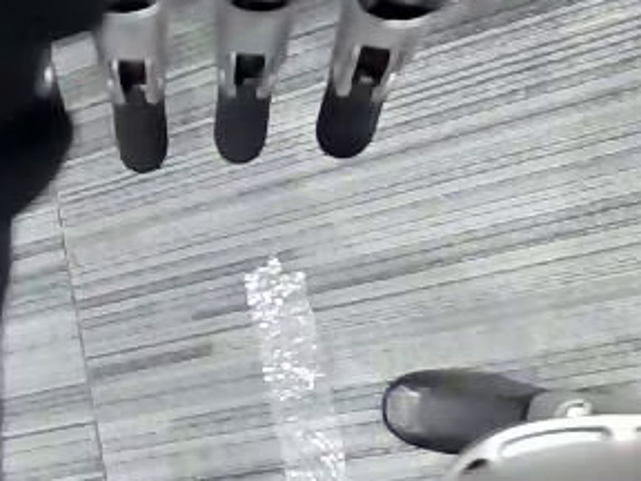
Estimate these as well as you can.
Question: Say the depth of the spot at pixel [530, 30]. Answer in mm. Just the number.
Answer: 599

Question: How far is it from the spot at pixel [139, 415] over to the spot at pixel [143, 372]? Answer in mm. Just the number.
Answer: 41

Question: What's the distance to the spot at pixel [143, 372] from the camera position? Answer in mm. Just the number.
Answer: 635

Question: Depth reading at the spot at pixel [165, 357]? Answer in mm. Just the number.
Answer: 632

